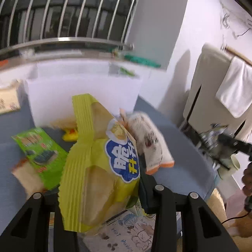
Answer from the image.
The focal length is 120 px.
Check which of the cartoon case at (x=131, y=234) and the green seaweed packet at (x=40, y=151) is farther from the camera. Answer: the green seaweed packet
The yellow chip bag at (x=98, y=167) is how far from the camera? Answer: approximately 70 mm
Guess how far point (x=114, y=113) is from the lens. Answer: approximately 333 mm
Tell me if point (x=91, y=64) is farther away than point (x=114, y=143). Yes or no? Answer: yes
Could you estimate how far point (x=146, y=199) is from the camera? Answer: approximately 71 mm
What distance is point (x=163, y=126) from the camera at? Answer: approximately 373 mm
